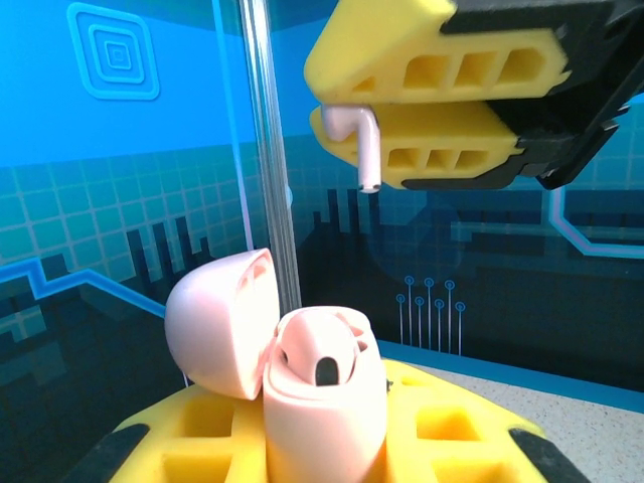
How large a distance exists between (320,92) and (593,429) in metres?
0.606

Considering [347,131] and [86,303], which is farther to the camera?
[86,303]

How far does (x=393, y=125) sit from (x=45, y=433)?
57.8cm

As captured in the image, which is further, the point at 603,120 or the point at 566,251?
the point at 566,251

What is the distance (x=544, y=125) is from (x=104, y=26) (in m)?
0.588

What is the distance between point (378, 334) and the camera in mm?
792

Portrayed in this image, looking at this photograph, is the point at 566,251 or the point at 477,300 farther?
the point at 477,300

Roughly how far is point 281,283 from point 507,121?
74.9 centimetres

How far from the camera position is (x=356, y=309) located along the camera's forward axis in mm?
803

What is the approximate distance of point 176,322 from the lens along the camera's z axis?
61mm

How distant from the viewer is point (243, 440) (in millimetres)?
57

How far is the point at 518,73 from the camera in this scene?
0.325 ft

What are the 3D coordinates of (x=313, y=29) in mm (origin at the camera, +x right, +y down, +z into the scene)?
(-15, -372, 686)

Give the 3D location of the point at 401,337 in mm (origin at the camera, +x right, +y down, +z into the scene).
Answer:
(156, 189, 765)

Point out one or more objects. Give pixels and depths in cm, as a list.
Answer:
- pale pink charging case (327, 413): 5.4 cm

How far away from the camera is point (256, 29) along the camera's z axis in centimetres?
71.5

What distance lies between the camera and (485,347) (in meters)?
0.680

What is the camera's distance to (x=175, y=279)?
2.073ft
